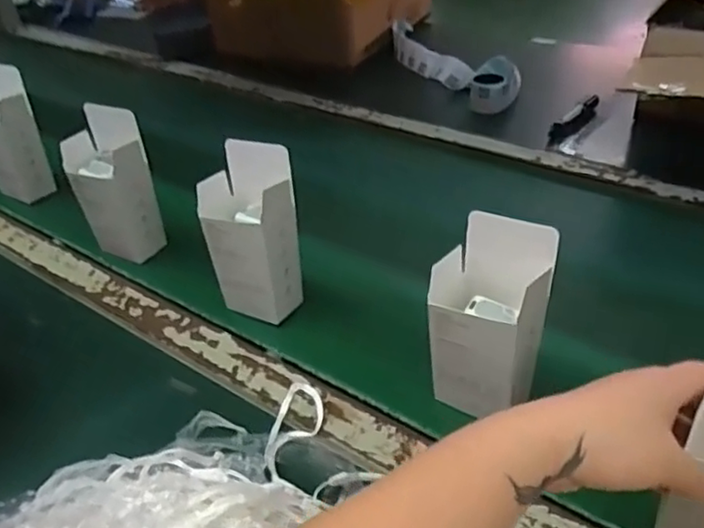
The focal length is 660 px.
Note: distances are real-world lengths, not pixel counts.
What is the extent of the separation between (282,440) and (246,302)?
145 mm

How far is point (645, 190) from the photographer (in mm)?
710

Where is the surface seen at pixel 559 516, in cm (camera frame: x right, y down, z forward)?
(13.1, 16.0, 42.2)

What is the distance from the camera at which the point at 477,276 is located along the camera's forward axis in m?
0.46

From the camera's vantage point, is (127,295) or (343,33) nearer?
(127,295)

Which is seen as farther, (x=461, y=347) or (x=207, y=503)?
(x=461, y=347)

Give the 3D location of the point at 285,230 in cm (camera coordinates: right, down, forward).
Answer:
(-5.7, -2.9, 57.0)

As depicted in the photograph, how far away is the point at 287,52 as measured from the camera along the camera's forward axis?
106.4 cm

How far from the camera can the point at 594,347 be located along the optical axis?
723mm

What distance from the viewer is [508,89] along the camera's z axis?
0.90 m

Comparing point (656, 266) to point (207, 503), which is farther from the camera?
point (656, 266)

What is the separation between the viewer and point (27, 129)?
77.9cm

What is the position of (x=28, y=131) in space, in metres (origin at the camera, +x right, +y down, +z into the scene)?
(-0.379, -0.156, 0.779)

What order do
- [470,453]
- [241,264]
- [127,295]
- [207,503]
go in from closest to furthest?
1. [470,453]
2. [207,503]
3. [241,264]
4. [127,295]

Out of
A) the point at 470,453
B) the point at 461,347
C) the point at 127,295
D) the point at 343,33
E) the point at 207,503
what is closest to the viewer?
the point at 470,453

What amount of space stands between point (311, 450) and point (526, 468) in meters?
0.17

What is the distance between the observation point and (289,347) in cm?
62.5

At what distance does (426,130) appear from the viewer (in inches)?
34.14

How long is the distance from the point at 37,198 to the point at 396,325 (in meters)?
0.47

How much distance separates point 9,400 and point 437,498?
1.576 feet

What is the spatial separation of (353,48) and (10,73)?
51.9 centimetres

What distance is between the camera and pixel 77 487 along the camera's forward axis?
15.48 inches

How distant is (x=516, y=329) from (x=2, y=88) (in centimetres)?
66.5
